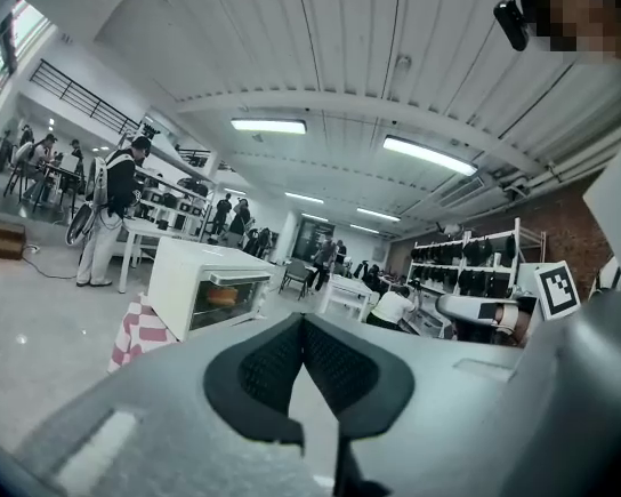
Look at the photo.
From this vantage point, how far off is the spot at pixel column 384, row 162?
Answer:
roughly 107.5 in
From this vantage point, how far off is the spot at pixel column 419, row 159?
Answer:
roughly 90.2 in
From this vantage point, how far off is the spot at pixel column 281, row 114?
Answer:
roughly 82.4 in
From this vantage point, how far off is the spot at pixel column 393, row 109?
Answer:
roughly 56.8 in
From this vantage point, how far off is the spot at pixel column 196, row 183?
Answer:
roughly 111.4 in
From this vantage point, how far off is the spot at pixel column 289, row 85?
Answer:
roughly 60.3 in
